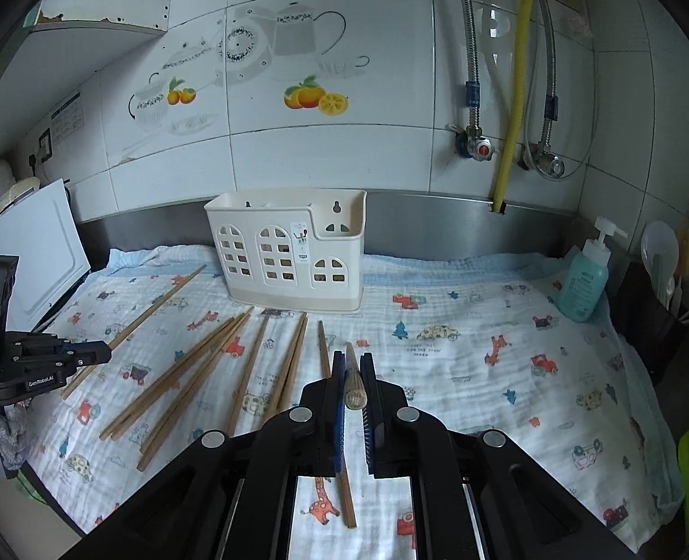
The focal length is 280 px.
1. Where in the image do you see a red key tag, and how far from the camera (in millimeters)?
This image doesn't seem to have a red key tag in it.
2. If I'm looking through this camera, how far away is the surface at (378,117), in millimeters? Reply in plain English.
Close to 378 millimeters.
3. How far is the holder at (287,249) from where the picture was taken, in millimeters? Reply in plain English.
About 315 millimeters from the camera.
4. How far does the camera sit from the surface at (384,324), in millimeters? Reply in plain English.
Close to 338 millimeters.
